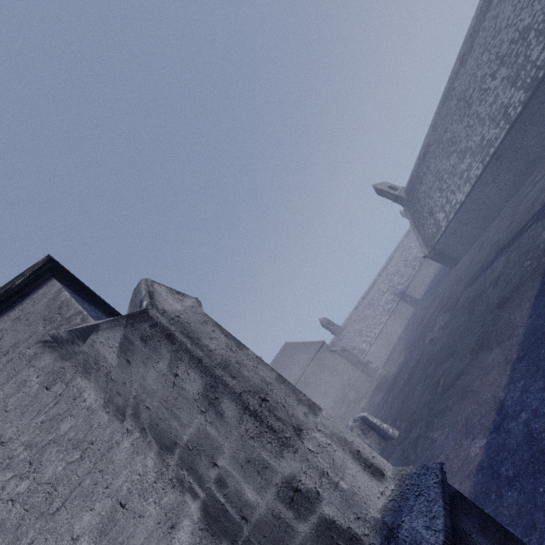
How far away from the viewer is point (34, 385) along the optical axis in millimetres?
3246

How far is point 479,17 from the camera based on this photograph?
20.5 m

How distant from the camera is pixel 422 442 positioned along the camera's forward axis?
32.8 feet

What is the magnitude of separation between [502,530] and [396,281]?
5510 cm

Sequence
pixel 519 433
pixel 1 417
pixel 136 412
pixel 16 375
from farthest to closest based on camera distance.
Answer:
pixel 519 433, pixel 16 375, pixel 1 417, pixel 136 412

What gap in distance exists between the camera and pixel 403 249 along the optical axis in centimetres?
5912

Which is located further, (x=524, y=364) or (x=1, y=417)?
(x=524, y=364)

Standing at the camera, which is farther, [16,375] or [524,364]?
[524,364]

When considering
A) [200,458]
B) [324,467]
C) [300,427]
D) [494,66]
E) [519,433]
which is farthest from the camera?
[494,66]

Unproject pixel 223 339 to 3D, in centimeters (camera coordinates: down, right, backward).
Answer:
(64, -47, -262)

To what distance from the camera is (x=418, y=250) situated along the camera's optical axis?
54938mm

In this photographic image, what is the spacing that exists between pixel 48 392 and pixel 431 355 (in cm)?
1837

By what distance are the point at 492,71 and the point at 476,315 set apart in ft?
62.7

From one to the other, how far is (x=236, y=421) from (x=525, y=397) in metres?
7.25

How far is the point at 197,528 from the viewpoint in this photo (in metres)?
2.41

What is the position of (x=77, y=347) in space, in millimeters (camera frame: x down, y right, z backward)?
(906, -2349, -3275)

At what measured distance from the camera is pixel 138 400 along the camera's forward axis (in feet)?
9.21

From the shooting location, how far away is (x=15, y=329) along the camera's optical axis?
3.69 meters

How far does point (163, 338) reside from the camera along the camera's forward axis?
2516 mm

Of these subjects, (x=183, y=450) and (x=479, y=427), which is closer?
(x=183, y=450)

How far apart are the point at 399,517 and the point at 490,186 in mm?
28132

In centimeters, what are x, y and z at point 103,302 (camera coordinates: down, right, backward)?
(57, -320, -516)

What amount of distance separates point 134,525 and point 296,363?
33.0 meters
